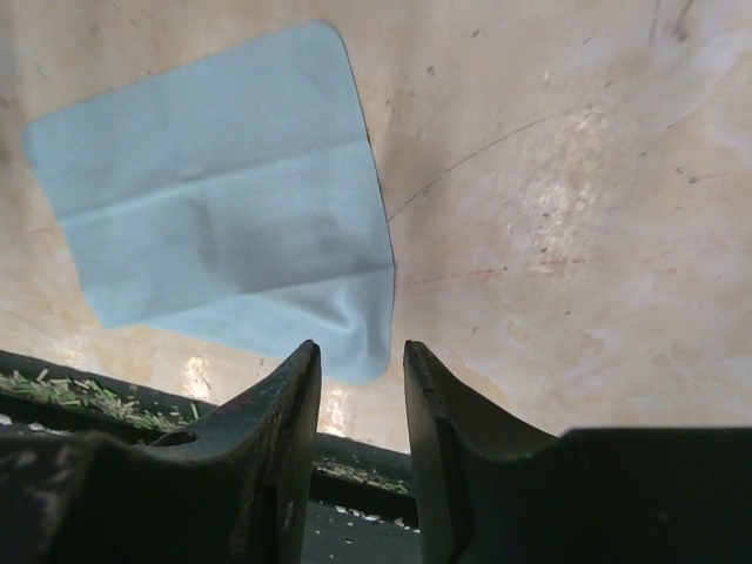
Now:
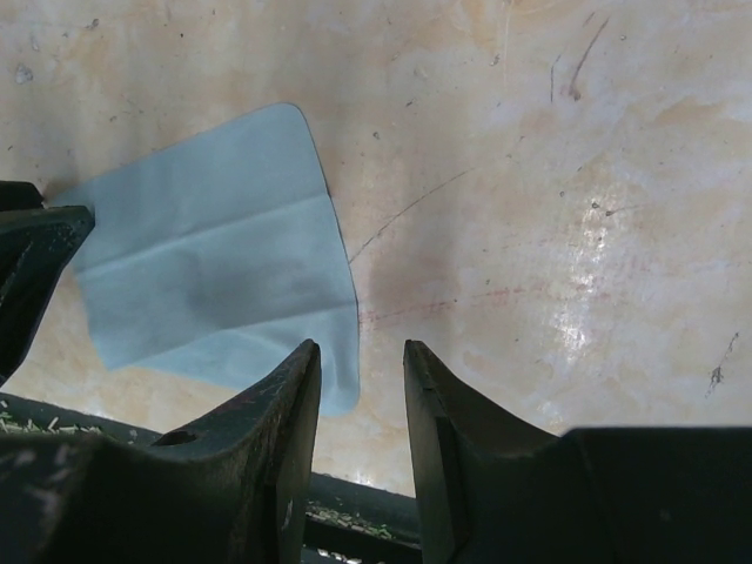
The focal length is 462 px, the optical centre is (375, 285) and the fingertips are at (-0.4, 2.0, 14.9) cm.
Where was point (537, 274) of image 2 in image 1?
[601, 244]
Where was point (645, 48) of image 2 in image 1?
out of view
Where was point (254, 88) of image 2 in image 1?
[281, 0]
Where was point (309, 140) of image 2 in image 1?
[348, 72]
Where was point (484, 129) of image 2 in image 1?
[565, 71]
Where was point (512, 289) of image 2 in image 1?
[571, 259]
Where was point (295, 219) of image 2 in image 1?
[326, 168]
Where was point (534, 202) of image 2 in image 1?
[610, 163]
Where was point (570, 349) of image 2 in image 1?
[624, 324]
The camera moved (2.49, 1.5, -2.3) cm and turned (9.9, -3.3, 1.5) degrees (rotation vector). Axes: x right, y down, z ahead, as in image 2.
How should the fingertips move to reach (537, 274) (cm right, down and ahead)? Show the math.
In image 1: (601, 244)
Lens distortion: small
Without the rotation = (601, 244) rotated by (-9.9, 3.3, -1.5) degrees = (634, 318)
Parallax in x = 634 - 537 = 97 px
Pixels from centre = 634 - 375 = 259 px
Depth = (focal length × move right - pixels from centre × move ahead) / parallax = (462 × 2.49 - 259 × (-2.3)) / 97 = (1150.38 - (-595.7)) / 97 = 1746.08 / 97 = 18.0 cm
Right of the camera = (x - centre x) × depth / focal length = (537 - 375) × 18.0 / 462 = 6.3 cm
Down from the camera = (y - centre y) × depth / focal length = (274 - 285) × 18.0 / 462 = -0.4 cm
Offset = (right, down, depth) - fingertips = (6.3, -0.4, 18.0) - (-0.4, 2.0, 14.9) = (6.7, -2.4, 3.1) cm
Would the fingertips close on that exact spot? no
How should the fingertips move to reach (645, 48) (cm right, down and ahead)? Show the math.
In image 1: out of view, so can't triangulate
Estimated depth ≈ 15.4 cm
Right of the camera = (x - centre x) × depth / focal length = (645 - 375) × 15.4 / 462 = 9.0 cm
Down from the camera = (y - centre y) × depth / focal length = (48 - 285) × 15.4 / 462 = -7.9 cm
Offset = (right, down, depth) - fingertips = (9.0, -7.9, 15.4) - (-0.4, 2.0, 14.9) = (9.4, -9.9, 0.5) cm
Would the fingertips close on that exact spot? no
